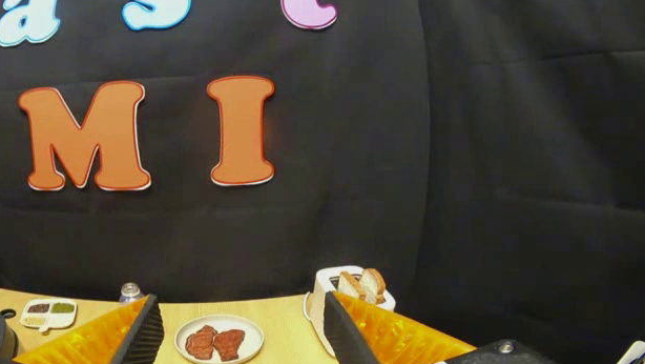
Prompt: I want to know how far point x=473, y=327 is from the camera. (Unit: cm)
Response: It's roughly 81.6 centimeters from the lens.

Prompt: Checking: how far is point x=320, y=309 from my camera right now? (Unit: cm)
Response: It's 70.5 centimeters away.

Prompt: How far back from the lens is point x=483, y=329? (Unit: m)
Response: Approximately 0.781 meters.

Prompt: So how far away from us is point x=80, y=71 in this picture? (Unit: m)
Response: It's roughly 0.618 meters from the lens.

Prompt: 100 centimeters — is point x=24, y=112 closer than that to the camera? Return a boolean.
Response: true

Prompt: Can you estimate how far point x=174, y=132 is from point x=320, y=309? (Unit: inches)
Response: roughly 23.3 inches

